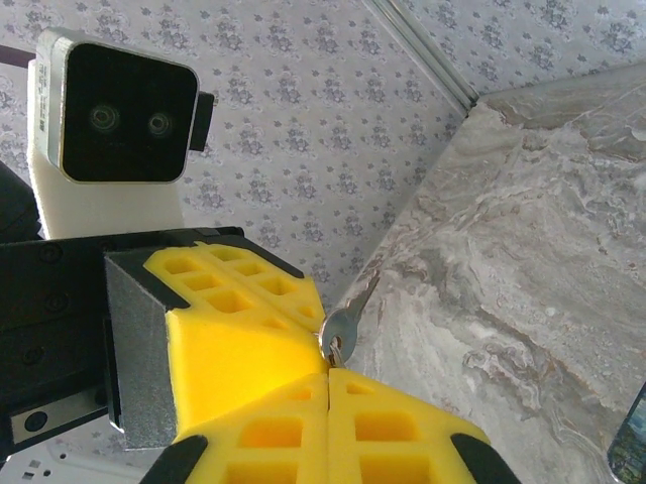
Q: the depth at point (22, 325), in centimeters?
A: It's 11.3 cm away.
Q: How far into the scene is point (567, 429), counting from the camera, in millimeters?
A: Estimated at 342 mm.
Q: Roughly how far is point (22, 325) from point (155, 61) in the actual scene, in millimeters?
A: About 89 mm, straight-line.
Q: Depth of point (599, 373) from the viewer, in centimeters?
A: Maybe 34.8 cm.
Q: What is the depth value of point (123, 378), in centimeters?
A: It's 11.5 cm away.
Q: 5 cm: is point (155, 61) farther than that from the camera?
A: Yep.
